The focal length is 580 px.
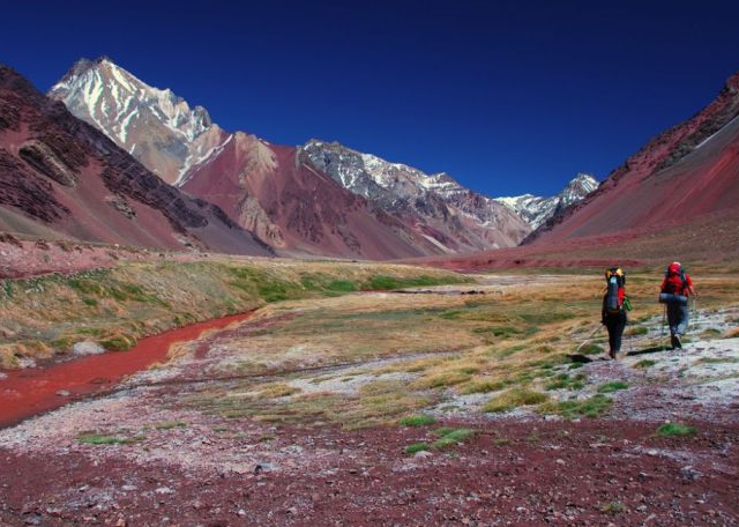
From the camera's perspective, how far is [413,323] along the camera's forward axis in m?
43.6

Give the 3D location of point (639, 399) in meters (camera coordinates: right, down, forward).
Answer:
(6.52, 3.28, 14.06)

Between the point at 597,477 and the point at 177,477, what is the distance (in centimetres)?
810

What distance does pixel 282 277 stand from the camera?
7702cm

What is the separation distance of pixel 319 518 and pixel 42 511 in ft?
17.3

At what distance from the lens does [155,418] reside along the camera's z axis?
60.7 ft

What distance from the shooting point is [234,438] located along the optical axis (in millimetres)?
14889

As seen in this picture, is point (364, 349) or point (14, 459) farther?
point (364, 349)

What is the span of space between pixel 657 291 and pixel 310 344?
38099 millimetres

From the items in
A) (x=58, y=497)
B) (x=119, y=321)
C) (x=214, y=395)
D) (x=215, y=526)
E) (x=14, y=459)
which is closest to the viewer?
(x=215, y=526)

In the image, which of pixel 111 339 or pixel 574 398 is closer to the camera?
pixel 574 398

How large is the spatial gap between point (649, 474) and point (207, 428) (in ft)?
37.8

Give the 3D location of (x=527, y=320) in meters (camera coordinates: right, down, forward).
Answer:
(11.76, 4.27, 43.38)

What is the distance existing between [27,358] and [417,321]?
25.5 metres

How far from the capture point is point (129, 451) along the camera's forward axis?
14.3 meters

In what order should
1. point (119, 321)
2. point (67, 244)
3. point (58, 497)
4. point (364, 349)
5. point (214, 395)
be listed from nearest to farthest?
point (58, 497), point (214, 395), point (364, 349), point (119, 321), point (67, 244)

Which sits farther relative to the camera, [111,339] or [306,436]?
[111,339]

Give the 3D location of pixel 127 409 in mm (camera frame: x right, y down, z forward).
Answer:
(-8461, 5114, 20527)

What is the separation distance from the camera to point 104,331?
37.9 m

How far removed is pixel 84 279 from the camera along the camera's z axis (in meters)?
46.4

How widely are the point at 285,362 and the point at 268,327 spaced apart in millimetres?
13318

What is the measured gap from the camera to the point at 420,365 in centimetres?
2466

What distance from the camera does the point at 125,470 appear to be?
1268cm
